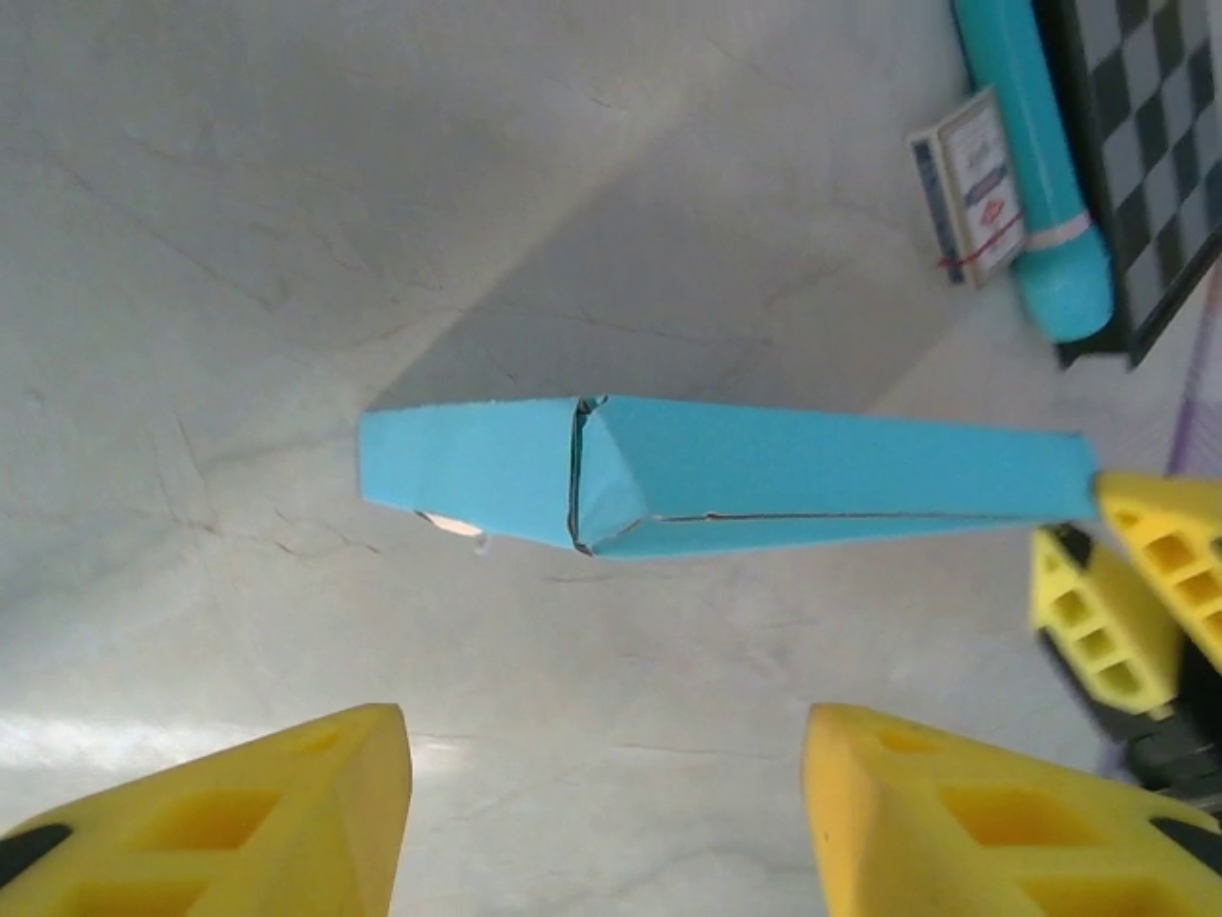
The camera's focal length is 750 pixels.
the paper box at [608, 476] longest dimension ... 22.8 cm
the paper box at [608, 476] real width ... 2.8 cm
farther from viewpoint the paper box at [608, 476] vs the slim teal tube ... the slim teal tube
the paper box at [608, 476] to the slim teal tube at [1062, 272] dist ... 40.5 cm
